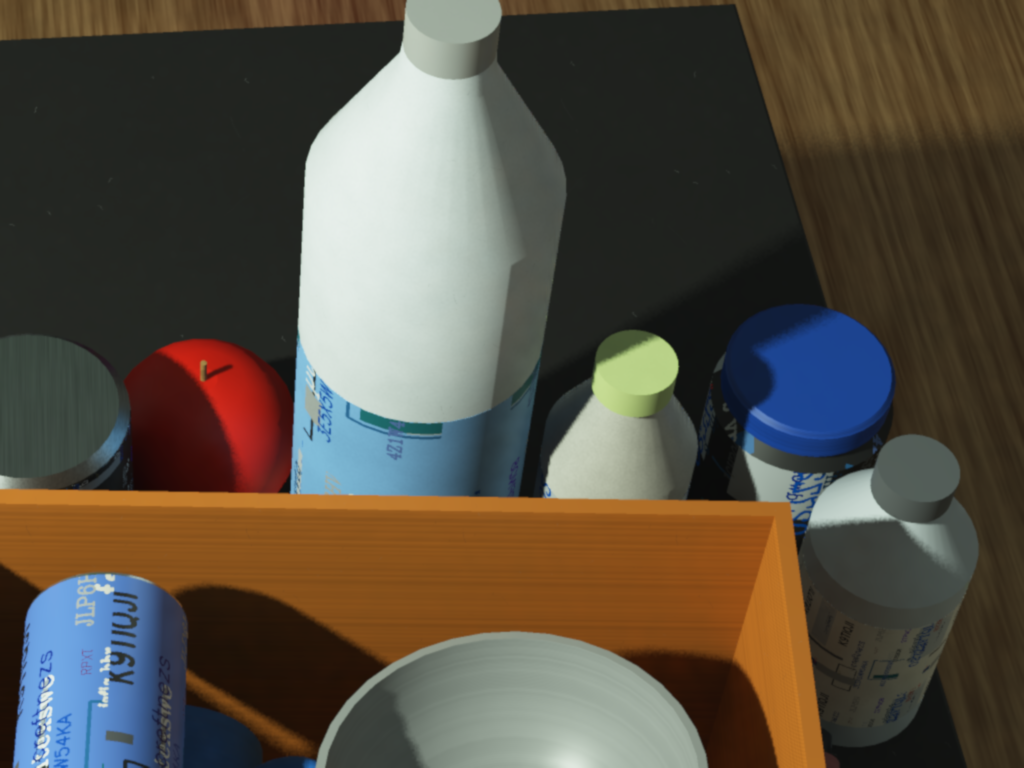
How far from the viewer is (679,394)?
1.145m

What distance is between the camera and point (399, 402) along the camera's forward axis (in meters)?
0.919

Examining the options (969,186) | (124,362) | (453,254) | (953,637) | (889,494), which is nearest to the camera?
(453,254)

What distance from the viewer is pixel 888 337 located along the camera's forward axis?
80.14 inches

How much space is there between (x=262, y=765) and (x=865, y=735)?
26.4 cm

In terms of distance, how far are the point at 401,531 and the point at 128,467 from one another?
5.71 inches

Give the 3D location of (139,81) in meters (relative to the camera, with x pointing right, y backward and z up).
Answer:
(-0.172, -1.230, 0.140)

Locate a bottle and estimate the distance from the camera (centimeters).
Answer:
(426, 272), 86.6 centimeters

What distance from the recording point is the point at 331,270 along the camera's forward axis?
34.92 inches

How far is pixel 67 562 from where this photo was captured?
90.0 cm

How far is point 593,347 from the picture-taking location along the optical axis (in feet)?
3.794

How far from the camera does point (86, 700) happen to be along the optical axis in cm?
82.8

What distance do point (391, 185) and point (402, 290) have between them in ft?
0.121

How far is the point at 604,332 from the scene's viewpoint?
1.162m

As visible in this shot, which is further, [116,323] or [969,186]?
[969,186]

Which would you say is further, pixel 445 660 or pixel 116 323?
pixel 116 323

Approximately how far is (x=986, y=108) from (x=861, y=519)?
1.293 metres

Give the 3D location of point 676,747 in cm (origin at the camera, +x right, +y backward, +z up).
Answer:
(5.4, -87.0, -11.9)
